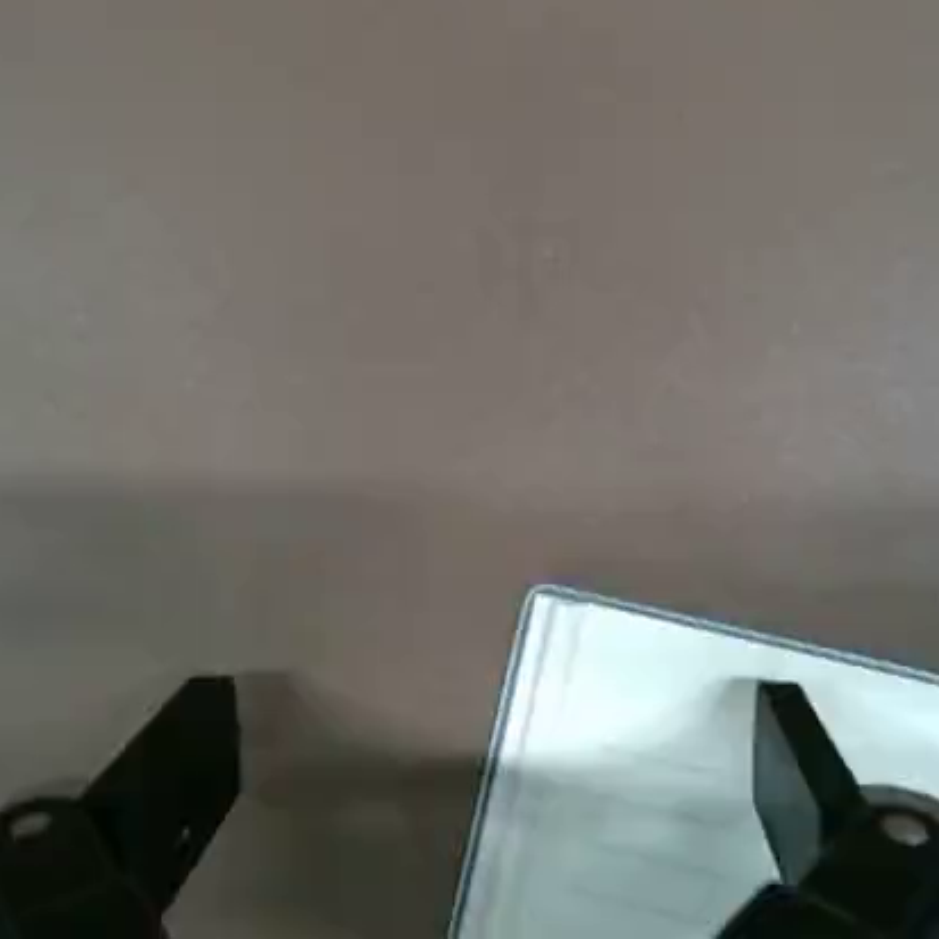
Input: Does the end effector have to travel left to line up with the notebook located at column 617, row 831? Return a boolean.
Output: false
